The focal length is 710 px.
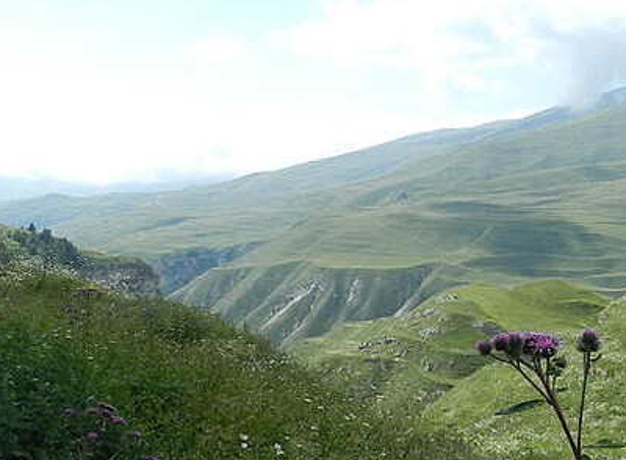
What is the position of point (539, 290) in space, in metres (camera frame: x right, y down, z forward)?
(14.50, 4.03, 46.63)

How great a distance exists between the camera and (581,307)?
143 feet

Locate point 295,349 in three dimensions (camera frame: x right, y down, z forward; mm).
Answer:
(-1483, 9394, 54257)

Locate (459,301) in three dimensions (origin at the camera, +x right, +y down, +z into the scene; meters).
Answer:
(8.51, 4.30, 42.03)

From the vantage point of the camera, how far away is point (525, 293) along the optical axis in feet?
151

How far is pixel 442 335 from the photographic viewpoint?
35737 mm

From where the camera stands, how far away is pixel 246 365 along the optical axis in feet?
43.9

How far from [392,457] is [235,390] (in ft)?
8.85

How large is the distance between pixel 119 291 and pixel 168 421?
42.2 ft

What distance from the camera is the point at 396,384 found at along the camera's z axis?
94.8ft

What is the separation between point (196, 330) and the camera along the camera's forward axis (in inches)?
644

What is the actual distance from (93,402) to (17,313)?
6113 mm

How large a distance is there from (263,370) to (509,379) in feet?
40.9

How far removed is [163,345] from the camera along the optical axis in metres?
13.2

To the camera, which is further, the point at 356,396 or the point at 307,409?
the point at 356,396

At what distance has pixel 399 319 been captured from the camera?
46.7m

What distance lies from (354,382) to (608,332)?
47.1 ft

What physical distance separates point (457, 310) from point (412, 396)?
1809cm

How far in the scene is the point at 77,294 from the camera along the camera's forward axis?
1598 centimetres
